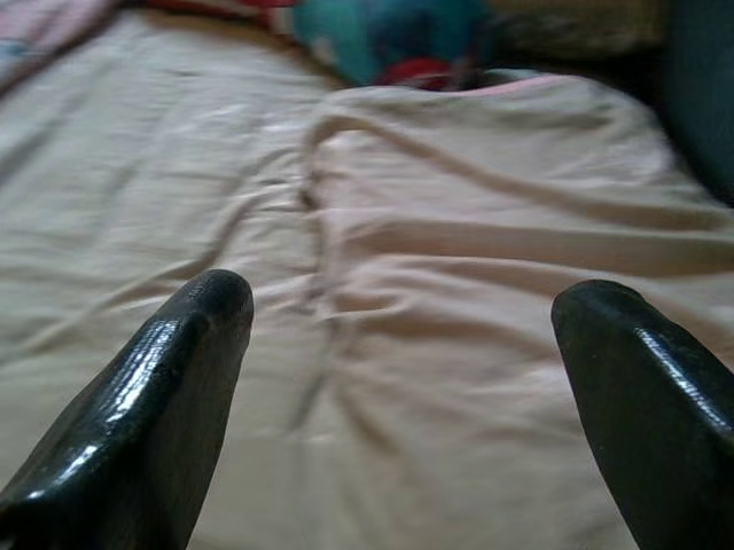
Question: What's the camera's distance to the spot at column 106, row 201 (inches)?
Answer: around 22.0in

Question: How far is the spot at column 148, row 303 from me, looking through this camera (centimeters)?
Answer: around 45.5cm

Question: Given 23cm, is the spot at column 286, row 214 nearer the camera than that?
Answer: no

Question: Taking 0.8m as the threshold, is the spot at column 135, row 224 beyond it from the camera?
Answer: no

